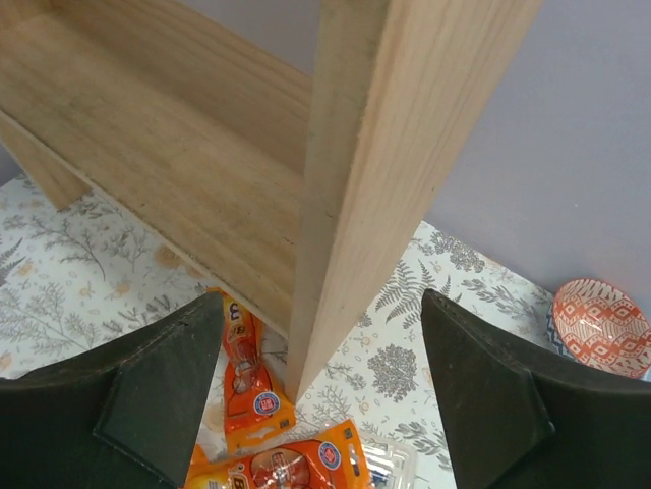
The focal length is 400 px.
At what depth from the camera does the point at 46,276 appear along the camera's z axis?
1.519ft

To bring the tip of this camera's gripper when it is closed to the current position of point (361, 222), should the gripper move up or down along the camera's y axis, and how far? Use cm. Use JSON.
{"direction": "up", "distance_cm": 2.9}

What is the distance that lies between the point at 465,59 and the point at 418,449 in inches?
15.38

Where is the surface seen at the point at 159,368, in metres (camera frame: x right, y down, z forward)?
(-0.039, 0.028, 0.093)

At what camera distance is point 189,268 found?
487mm

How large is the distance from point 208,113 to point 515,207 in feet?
1.173

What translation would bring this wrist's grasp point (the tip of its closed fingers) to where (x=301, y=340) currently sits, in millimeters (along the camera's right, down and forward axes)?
(-13, 34, 83)

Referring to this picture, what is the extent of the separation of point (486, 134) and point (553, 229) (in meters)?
0.141

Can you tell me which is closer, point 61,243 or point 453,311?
point 453,311

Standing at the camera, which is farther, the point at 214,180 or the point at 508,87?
the point at 508,87

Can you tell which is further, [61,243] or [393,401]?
[61,243]

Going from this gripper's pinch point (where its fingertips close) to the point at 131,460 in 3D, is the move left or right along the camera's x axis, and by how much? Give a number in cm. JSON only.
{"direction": "left", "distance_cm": 3.8}

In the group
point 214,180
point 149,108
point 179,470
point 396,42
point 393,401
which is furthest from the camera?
point 393,401

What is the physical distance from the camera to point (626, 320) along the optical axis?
1.542 ft

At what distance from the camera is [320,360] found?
35.4 centimetres

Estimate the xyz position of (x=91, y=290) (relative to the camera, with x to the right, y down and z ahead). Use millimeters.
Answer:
(-273, 49, 460)

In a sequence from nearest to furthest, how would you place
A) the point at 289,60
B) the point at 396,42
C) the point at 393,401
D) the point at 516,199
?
the point at 396,42
the point at 393,401
the point at 516,199
the point at 289,60

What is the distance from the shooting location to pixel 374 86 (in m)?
0.082

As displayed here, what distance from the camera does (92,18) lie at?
1.207ft

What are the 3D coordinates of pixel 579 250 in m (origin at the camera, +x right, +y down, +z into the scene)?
(0.296, 0.001, 0.463)

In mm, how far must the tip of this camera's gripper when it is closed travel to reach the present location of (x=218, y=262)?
129

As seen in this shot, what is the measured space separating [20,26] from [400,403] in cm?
51.5

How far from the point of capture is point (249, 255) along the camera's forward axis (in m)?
0.263

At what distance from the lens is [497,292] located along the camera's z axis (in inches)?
20.34

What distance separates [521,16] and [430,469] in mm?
399

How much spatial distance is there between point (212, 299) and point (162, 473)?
55 millimetres

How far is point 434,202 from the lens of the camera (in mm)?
533
